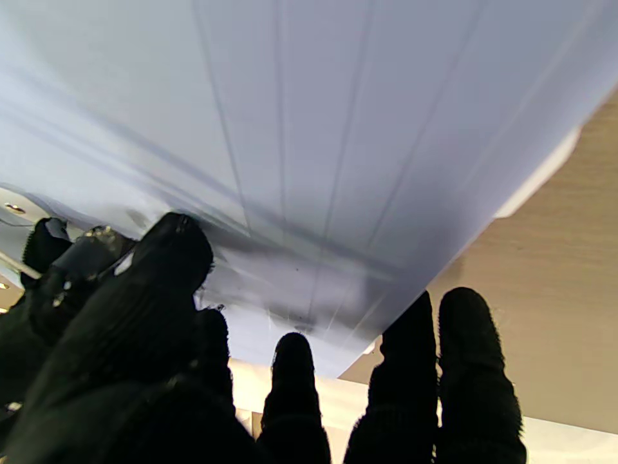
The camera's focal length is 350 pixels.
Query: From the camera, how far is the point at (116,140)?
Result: In this image, the depth of the point at (116,140) is roughly 0.088 m.
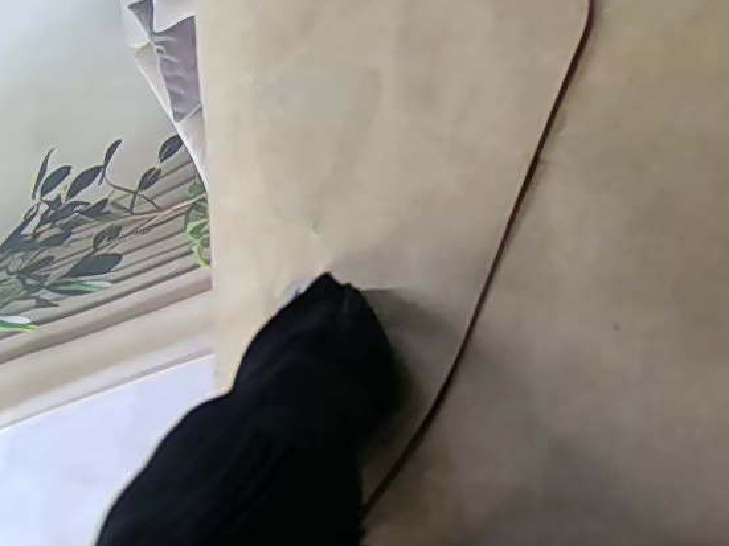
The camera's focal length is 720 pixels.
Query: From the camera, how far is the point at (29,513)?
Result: In this image, the depth of the point at (29,513) is roughly 0.561 m.
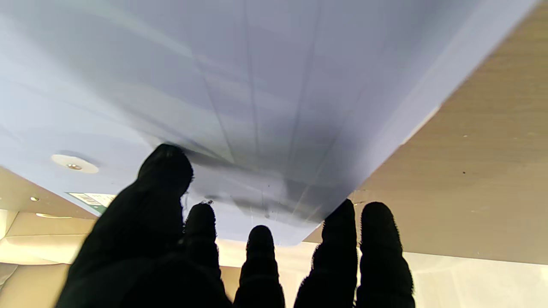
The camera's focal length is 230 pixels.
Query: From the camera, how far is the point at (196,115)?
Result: In this image, the depth of the point at (196,115) is roughly 0.092 m.
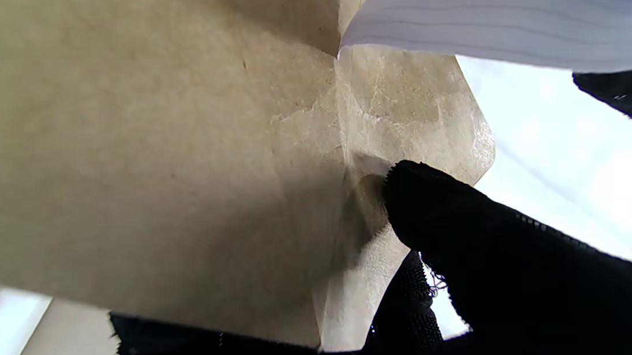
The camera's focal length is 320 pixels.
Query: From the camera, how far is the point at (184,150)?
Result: In this image, the depth of the point at (184,150) is roughly 0.068 m.
